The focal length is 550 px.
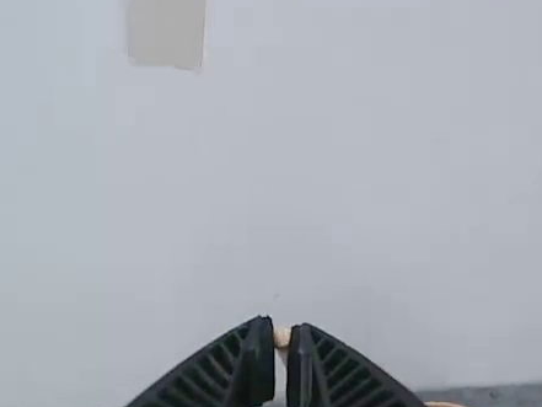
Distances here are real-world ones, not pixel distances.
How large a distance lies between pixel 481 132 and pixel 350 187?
123 mm

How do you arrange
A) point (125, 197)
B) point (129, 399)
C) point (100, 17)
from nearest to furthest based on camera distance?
point (100, 17), point (125, 197), point (129, 399)

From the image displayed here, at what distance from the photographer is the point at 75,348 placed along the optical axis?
542 mm

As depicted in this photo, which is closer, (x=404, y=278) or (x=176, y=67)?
(x=176, y=67)

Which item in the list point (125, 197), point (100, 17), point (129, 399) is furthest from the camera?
point (129, 399)

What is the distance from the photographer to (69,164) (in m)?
0.466

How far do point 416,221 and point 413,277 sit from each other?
0.062m

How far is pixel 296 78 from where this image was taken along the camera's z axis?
446 mm

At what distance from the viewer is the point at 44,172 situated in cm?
46.8

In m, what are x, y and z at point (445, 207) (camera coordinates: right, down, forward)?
(0.162, 0.003, 0.505)

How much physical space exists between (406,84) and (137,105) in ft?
0.709

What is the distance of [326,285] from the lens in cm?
53.4

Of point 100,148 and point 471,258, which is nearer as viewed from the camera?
point 100,148

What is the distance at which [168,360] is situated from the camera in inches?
21.91

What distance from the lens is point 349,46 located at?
43.8 cm

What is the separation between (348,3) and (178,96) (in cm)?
14.9

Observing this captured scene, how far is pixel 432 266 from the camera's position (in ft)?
1.742

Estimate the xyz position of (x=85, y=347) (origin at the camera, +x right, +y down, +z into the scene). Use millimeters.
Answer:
(-175, 137, 542)

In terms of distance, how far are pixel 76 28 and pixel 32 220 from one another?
0.164 m

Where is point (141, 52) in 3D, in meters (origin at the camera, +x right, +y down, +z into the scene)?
(-0.096, -0.113, 0.433)

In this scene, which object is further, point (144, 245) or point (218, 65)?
point (144, 245)

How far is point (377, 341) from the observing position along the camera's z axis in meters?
0.566

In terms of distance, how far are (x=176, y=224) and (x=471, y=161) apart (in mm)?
268
